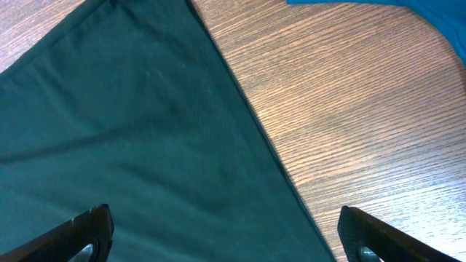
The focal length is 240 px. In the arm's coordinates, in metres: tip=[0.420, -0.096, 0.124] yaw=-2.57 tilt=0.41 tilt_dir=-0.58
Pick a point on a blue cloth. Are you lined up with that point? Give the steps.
Blue cloth: at (444, 13)
Where the gripper would land: (256, 159)
Gap right in the image ≈ 0.144 m
Gap up in the image ≈ 0.121 m
Image right, in the arm's axes = (cos(yaw), sin(yaw)) = (cos(-2.57), sin(-2.57)) = (-0.841, -0.541)
Image up, in the arm's axes = (-sin(yaw), cos(yaw)) = (0.541, -0.841)
Move = gap right × image right + gap up × image up = 0.144 × (-0.841, -0.541) + 0.121 × (0.541, -0.841) = (-0.056, -0.180) m
Goal = tip + move = (0.420, -0.096) + (-0.056, -0.180) = (0.364, -0.276) m
Length of the move = √((-0.056)² + (-0.180)²) = 0.189 m
Lined up (within 0.02 m)? 0.189 ≥ 0.02, so no
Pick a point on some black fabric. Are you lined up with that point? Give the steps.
Black fabric: at (132, 132)
Where the gripper would land: (256, 159)
Gap right in the image ≈ -0.133 m
Gap up in the image ≈ 0.023 m
Image right, in the arm's axes = (cos(yaw), sin(yaw)) = (cos(-2.57), sin(-2.57)) = (-0.841, -0.541)
Image up, in the arm's axes = (-sin(yaw), cos(yaw)) = (0.541, -0.841)
Move = gap right × image right + gap up × image up = -0.133 × (-0.841, -0.541) + 0.023 × (0.541, -0.841) = (0.124, 0.053) m
Goal = tip + move = (0.420, -0.096) + (0.124, 0.053) = (0.544, -0.043) m
Length of the move = √(0.124² + 0.053²) = 0.135 m
Lined up (within 0.02 m)? 0.135 ≥ 0.02, so no
